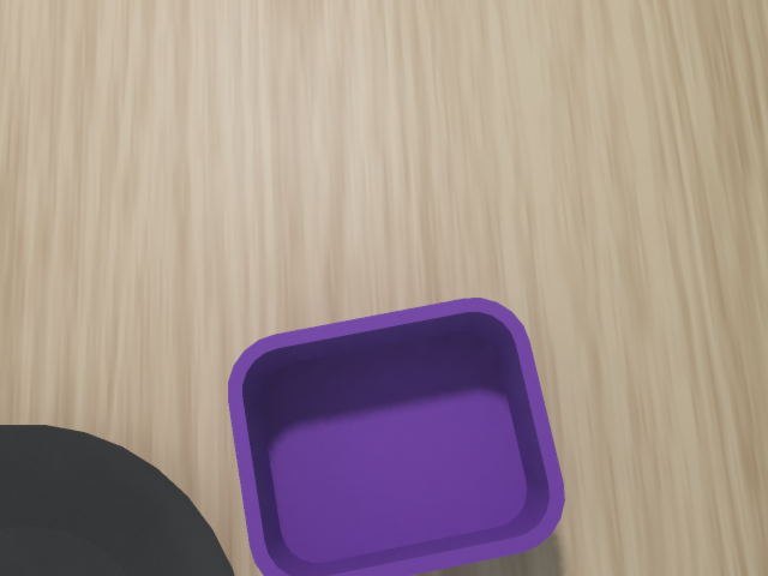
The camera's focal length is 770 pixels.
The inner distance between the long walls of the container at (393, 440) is 10.2 cm.
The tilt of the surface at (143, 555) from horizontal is 19°.
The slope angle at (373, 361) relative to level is 0°.
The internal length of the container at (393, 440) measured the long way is 12.7 cm.
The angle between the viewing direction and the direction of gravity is 13°.
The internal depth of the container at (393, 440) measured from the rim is 5.5 cm.
